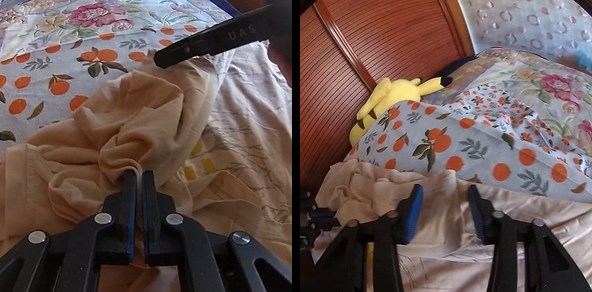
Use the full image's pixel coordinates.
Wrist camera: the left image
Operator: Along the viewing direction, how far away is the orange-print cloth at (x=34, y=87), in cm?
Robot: 19.7
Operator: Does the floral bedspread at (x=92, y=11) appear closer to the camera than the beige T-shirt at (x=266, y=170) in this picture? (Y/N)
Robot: N
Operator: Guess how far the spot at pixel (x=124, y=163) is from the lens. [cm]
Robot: 12.8
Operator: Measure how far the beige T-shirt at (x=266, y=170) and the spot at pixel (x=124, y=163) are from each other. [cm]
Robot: 12.5
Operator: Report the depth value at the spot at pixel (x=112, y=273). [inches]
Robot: 4.6
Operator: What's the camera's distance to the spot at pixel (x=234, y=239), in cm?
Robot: 6.8
